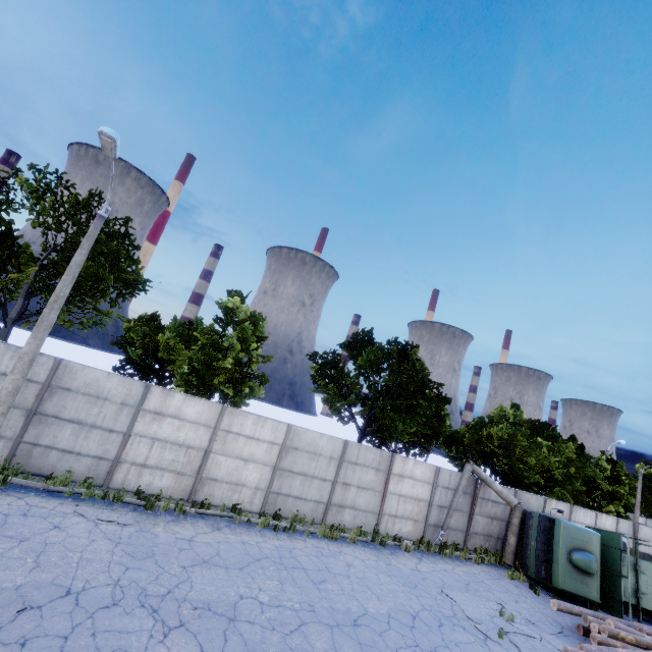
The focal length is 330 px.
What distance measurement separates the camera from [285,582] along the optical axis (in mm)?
9312

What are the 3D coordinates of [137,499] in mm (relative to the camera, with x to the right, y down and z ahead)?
(-6354, 5840, 10961)

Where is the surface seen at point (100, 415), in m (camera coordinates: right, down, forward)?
(-7.91, 3.12, 11.42)

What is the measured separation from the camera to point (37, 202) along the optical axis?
13.0 metres

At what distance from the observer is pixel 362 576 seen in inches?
436

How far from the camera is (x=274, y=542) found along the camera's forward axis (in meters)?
11.4

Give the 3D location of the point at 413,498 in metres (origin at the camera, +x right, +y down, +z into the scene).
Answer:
(4.40, 8.72, 16.45)

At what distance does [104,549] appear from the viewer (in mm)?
8172

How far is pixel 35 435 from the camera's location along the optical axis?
1067cm

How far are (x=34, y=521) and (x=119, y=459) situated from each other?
10.5 ft

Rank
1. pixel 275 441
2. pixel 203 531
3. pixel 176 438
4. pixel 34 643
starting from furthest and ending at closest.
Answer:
pixel 275 441, pixel 176 438, pixel 203 531, pixel 34 643

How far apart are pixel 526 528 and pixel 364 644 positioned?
13.2 meters

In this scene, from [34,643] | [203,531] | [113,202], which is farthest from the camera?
[113,202]

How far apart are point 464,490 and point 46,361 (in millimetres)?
19783

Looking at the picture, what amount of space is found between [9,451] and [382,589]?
1276 centimetres

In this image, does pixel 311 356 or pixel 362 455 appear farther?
pixel 311 356

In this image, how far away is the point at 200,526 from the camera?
35.7 feet

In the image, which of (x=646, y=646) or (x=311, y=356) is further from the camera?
(x=311, y=356)

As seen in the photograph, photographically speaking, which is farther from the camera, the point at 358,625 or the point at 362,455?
the point at 362,455

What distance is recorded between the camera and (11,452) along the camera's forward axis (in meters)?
10.4

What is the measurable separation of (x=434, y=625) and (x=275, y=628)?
5.24m

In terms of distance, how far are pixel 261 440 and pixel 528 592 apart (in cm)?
1367

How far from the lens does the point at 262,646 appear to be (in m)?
6.80
